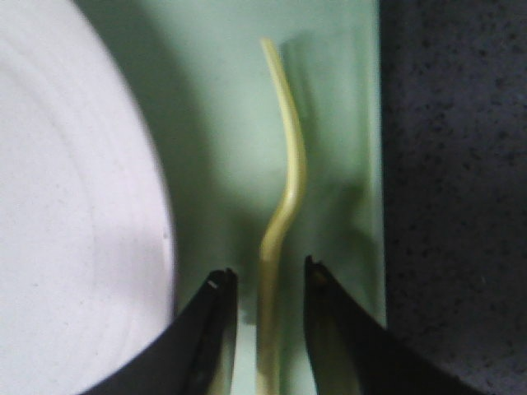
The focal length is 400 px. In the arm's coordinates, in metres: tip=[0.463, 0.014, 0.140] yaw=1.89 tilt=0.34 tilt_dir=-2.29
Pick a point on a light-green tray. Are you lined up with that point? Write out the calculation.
Light-green tray: at (189, 57)
Where the gripper would land: (274, 291)
Error right in the image ≈ -0.027 m
Error up in the image ≈ 0.073 m
Image right, in the arm's axes = (cos(yaw), sin(yaw)) = (cos(1.89), sin(1.89)) = (-0.314, 0.949)
Image up, in the arm's axes = (-sin(yaw), cos(yaw)) = (-0.949, -0.314)
Move = error right * image right + error up * image up = -0.027 * (-0.314, 0.949) + 0.073 * (-0.949, -0.314) = (-0.061, -0.049) m
Goal = tip + move = (0.463, 0.014) + (-0.061, -0.049) = (0.402, -0.035) m
Distance to move = sqrt((-0.061)^2 + (-0.049)^2) = 0.078 m
Lined up (within 0.02 m)? 0.078 >= 0.02, so no
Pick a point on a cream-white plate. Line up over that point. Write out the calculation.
Cream-white plate: at (86, 257)
Where the gripper would land: (274, 291)
Error right in the image ≈ -0.067 m
Error up in the image ≈ 0.007 m
Image right, in the arm's axes = (cos(yaw), sin(yaw)) = (cos(1.89), sin(1.89)) = (-0.314, 0.949)
Image up, in the arm's axes = (-sin(yaw), cos(yaw)) = (-0.949, -0.314)
Move = error right * image right + error up * image up = -0.067 * (-0.314, 0.949) + 0.007 * (-0.949, -0.314) = (0.014, -0.066) m
Goal = tip + move = (0.463, 0.014) + (0.014, -0.066) = (0.477, -0.052) m
Distance to move = sqrt(0.014^2 + (-0.066)^2) = 0.067 m
Lined up to begin with (within 0.02 m)? 0.067 >= 0.02, so no
